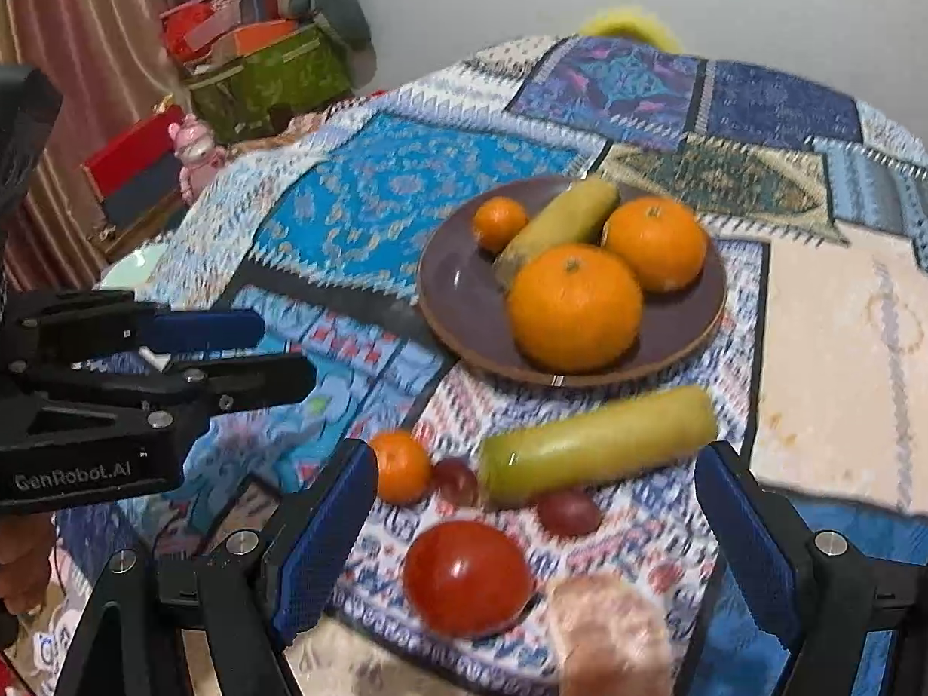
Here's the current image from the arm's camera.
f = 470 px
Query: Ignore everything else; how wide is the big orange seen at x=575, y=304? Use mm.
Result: 66 millimeters
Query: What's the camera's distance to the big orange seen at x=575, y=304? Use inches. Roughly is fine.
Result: 8 inches
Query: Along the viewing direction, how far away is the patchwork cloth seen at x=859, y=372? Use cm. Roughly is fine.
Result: 24 centimeters
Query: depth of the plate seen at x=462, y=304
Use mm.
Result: 281 millimeters
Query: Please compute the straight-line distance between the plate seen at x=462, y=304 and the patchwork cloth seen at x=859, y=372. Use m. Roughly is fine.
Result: 0.25 meters
